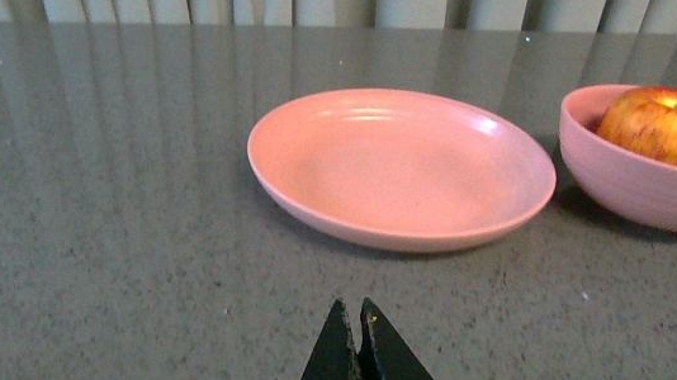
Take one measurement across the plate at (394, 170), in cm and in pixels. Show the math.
Actual size ≈ 18.0 cm
Edge pixels: (247, 153), (552, 187)
Apparent size = √((552 - 247)² + (187 - 153)²) = 307 px
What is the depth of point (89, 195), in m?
0.33
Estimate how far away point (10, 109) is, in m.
0.45
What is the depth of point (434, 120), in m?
0.40
